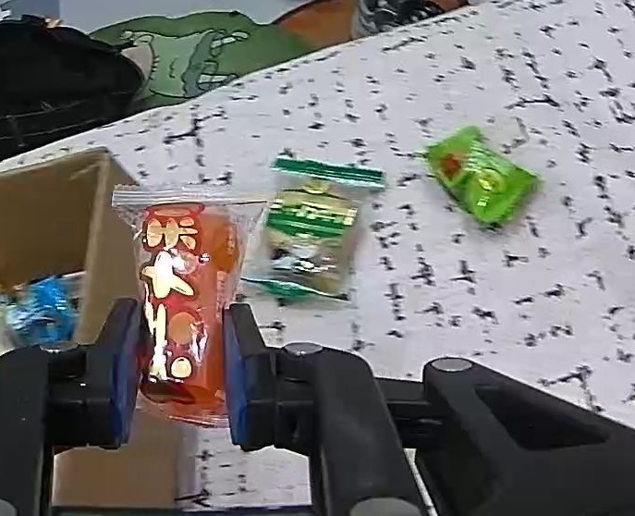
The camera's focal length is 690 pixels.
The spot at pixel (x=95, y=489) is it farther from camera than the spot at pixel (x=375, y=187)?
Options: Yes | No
No
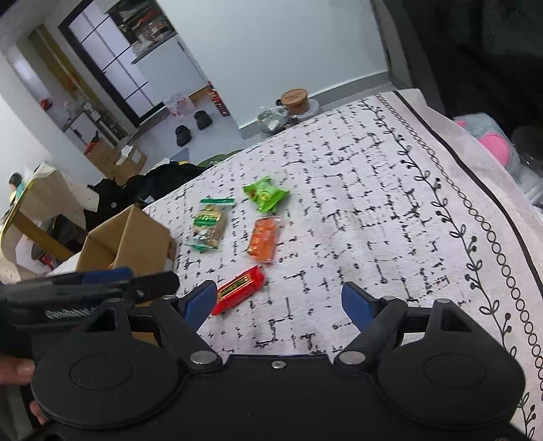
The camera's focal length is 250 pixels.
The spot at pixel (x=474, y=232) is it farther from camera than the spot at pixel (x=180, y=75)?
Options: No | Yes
No
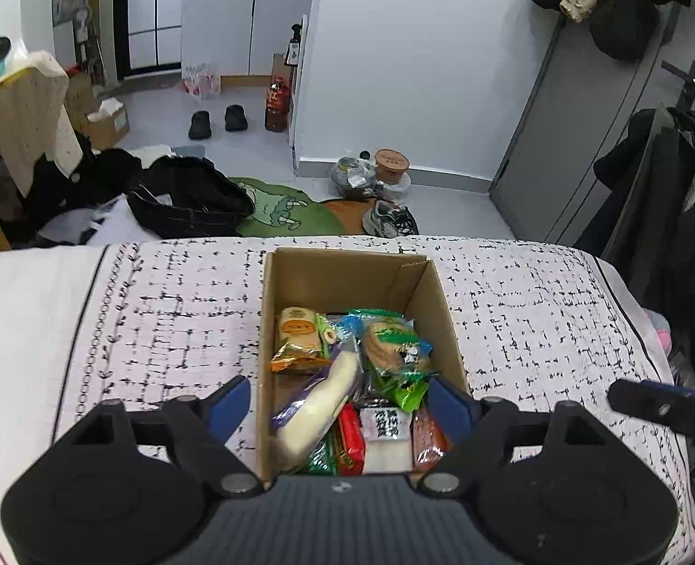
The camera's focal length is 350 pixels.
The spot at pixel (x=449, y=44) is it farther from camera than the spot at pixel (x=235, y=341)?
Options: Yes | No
Yes
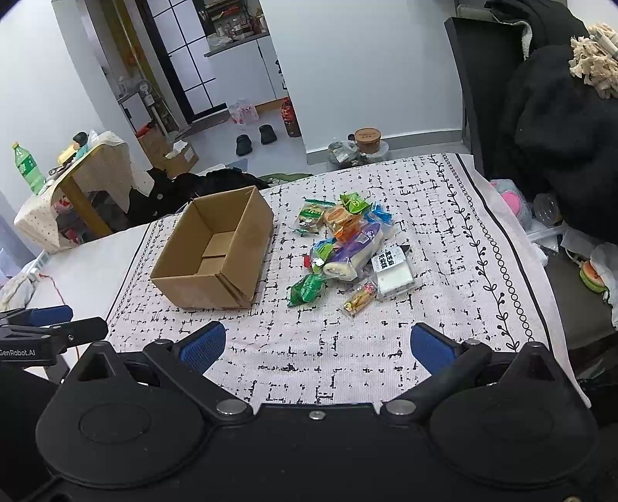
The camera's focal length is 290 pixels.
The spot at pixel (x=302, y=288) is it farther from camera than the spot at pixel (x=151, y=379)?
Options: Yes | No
Yes
